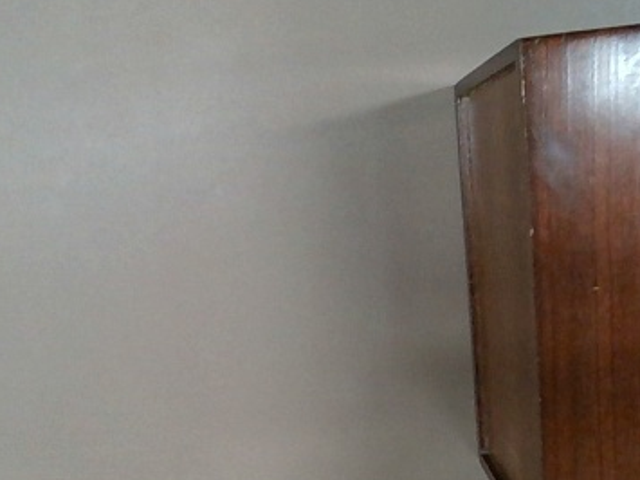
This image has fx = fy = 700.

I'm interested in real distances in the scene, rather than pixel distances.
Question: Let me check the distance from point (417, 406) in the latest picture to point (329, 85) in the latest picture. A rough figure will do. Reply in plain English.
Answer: Point (417, 406) in the latest picture and point (329, 85) in the latest picture sit about 12 inches from each other.

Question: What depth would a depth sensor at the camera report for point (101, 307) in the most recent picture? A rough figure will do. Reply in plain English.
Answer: Measured from the camera, point (101, 307) in the most recent picture is 26 inches away.

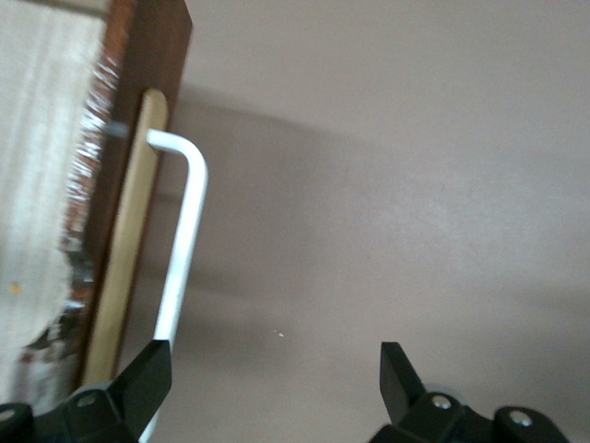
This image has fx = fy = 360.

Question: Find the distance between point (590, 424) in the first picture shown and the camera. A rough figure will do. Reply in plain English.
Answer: Looking through the camera, point (590, 424) in the first picture shown is about 17 inches away.

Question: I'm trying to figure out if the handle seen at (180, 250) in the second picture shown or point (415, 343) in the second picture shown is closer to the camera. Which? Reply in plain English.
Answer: Of the handle seen at (180, 250) in the second picture shown and point (415, 343) in the second picture shown, the shallower in depth is the handle seen at (180, 250) in the second picture shown.

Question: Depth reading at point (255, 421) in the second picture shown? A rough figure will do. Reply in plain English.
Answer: Measured from the camera, point (255, 421) in the second picture shown is 13 inches away.

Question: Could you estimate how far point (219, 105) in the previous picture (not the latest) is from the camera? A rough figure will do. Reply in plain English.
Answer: The range from the camera to point (219, 105) in the previous picture (not the latest) is 25 inches.

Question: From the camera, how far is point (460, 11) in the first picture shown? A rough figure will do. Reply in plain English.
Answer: The distance from the camera to point (460, 11) in the first picture shown is 25 inches.

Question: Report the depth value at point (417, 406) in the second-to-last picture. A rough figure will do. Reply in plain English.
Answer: The estimated depth of point (417, 406) in the second-to-last picture from the camera is 26 inches.

